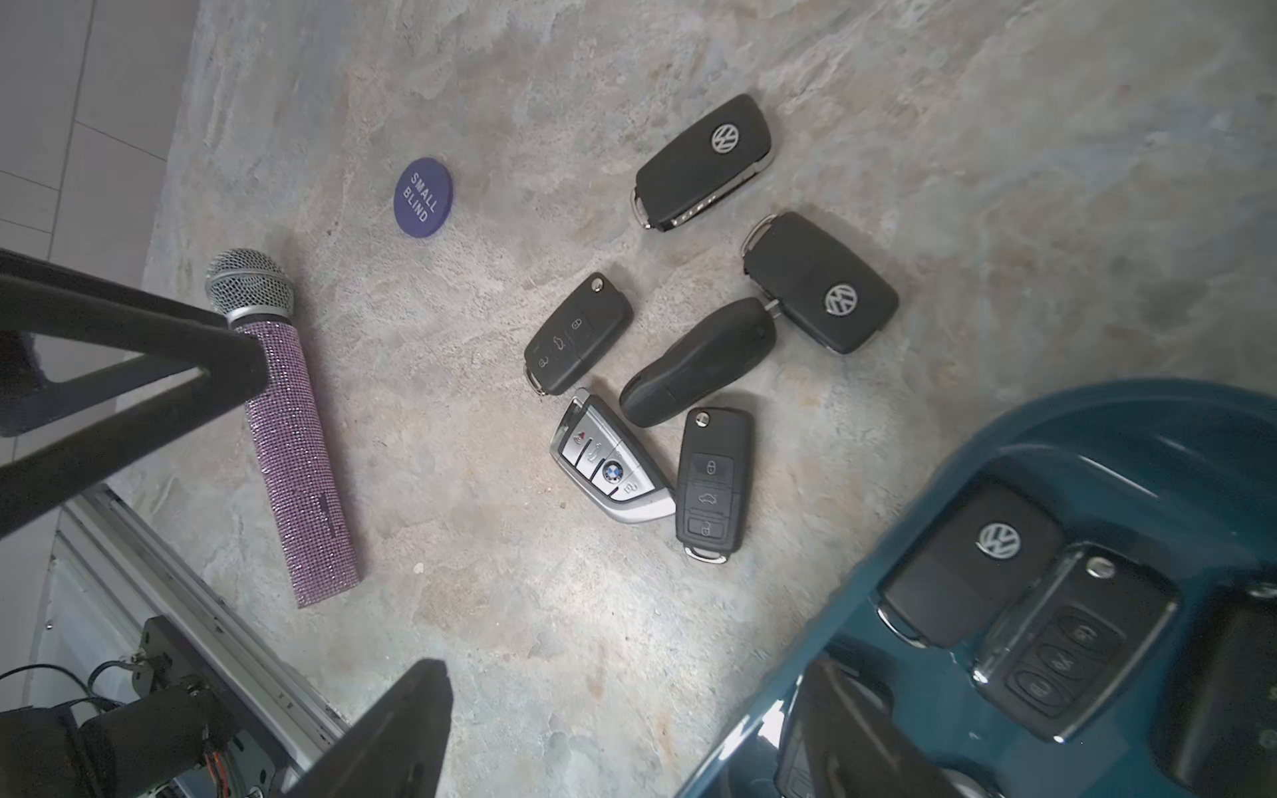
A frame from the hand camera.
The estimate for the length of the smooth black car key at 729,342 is 82mm.
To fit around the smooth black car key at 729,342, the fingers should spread 30mm.
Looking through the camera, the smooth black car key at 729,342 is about 205mm away.
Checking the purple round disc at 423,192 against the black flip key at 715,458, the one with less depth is the black flip key.
